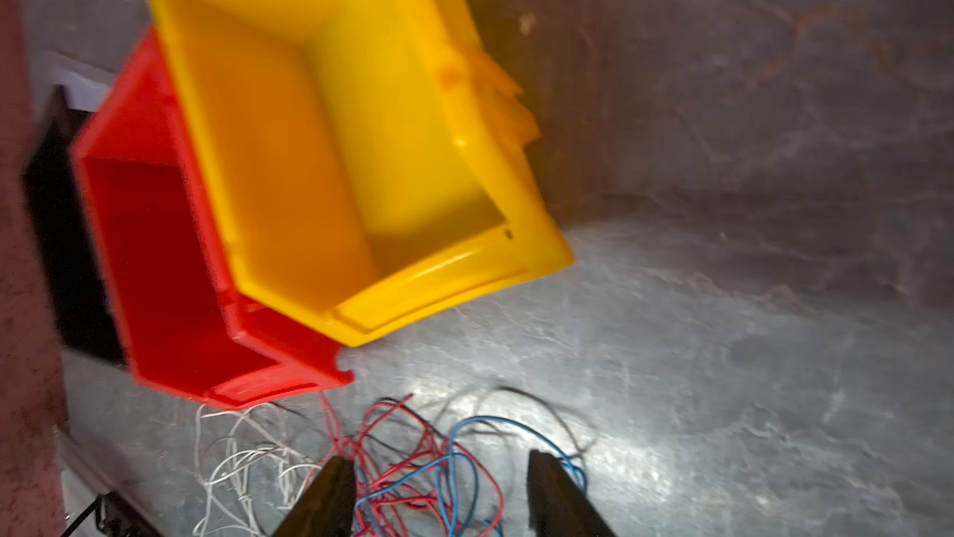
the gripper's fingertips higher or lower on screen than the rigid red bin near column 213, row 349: Lower.
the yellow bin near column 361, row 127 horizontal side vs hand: Left.
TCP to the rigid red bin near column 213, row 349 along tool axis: 13.6 cm.
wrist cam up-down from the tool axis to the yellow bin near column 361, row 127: Up 6.2 cm.
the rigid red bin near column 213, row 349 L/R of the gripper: Left.
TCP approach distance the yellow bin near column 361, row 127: 15.4 cm.
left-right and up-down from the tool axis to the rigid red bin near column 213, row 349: Left 15.4 cm and down 6.9 cm.
